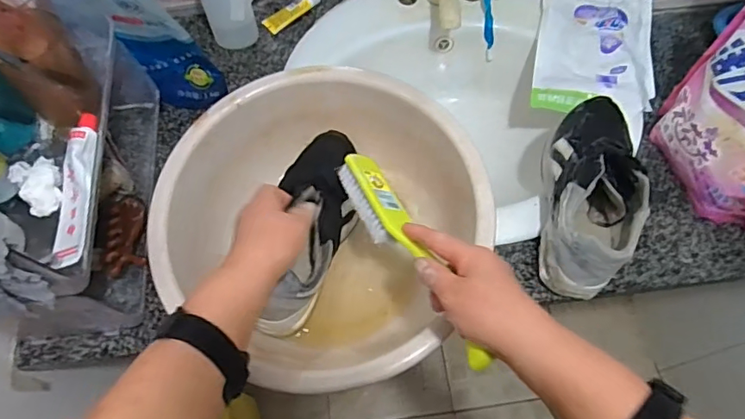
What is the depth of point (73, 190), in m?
0.478
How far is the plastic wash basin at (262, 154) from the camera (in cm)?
55.0
